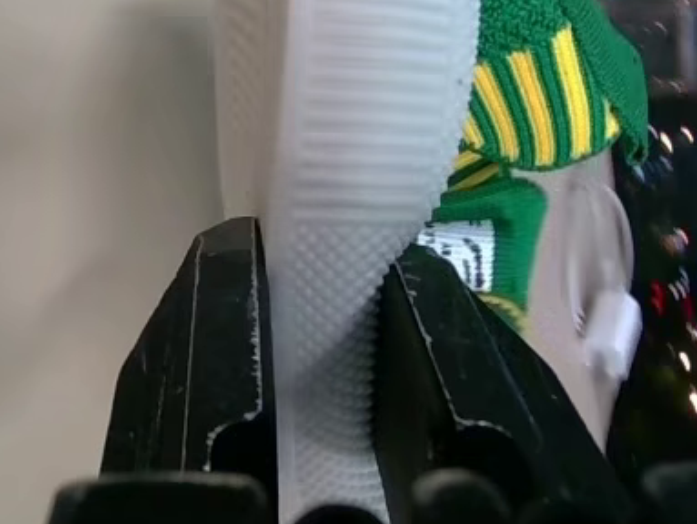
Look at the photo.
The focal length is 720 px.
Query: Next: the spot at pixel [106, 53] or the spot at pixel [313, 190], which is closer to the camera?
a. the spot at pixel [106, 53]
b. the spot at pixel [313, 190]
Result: b.
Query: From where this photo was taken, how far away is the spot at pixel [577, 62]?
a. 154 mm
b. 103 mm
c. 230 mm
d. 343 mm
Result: b.
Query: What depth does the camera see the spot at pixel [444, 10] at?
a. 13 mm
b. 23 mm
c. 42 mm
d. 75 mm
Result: d.
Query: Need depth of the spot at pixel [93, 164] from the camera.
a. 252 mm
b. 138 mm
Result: b.
